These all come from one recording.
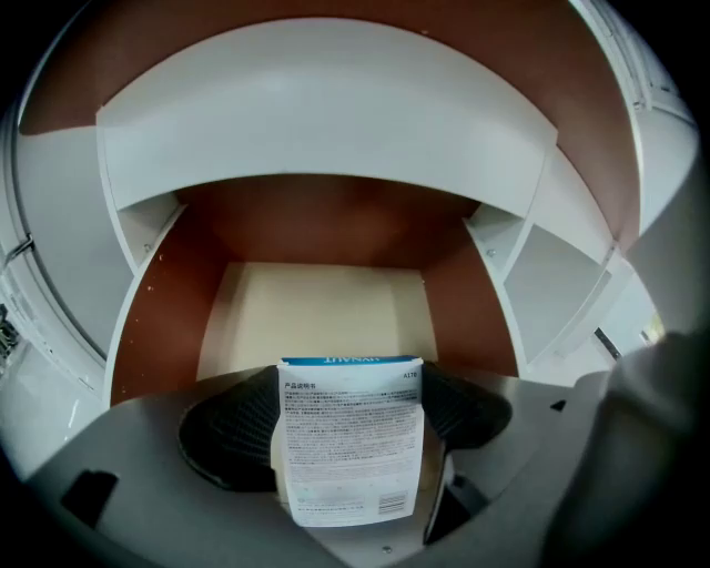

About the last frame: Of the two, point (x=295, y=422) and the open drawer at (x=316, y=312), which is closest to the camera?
Point (x=295, y=422)
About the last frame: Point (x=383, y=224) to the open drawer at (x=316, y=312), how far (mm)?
118 millimetres
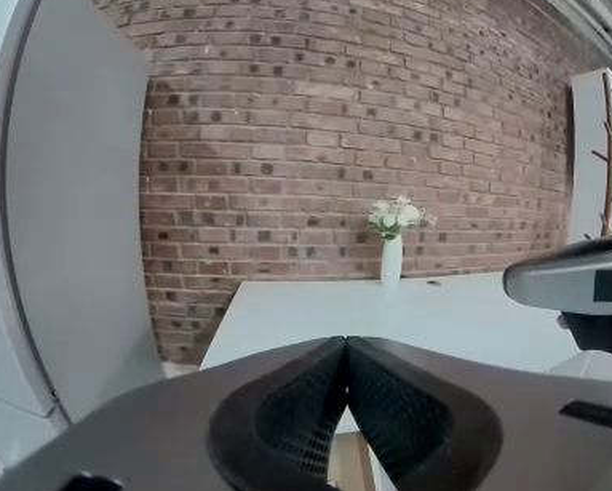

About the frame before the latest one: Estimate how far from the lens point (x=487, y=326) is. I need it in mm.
113 millimetres
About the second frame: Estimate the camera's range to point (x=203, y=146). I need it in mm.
776 millimetres
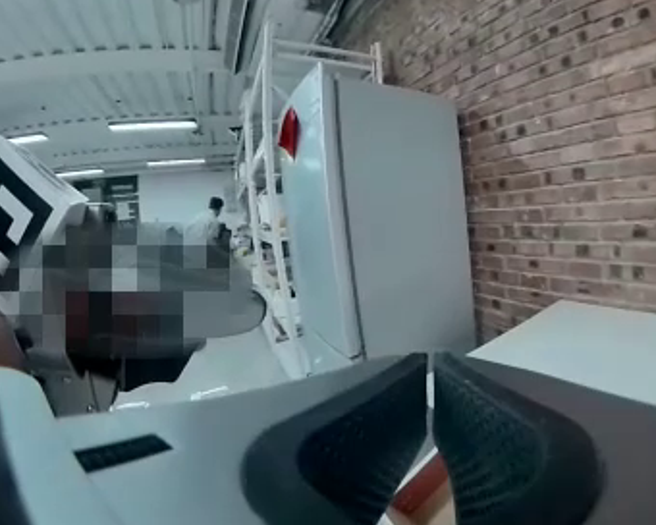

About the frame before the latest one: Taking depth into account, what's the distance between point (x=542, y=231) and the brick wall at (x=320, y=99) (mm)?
1402 millimetres
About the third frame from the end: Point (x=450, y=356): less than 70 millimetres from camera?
Nope
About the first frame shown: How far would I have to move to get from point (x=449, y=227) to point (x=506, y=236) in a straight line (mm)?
61 millimetres
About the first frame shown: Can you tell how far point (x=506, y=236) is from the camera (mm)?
106 millimetres
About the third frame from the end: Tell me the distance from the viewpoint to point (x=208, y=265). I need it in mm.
161 millimetres
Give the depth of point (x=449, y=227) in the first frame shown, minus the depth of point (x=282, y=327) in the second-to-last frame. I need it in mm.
-460 millimetres
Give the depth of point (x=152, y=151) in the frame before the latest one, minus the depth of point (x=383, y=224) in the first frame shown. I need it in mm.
606 millimetres
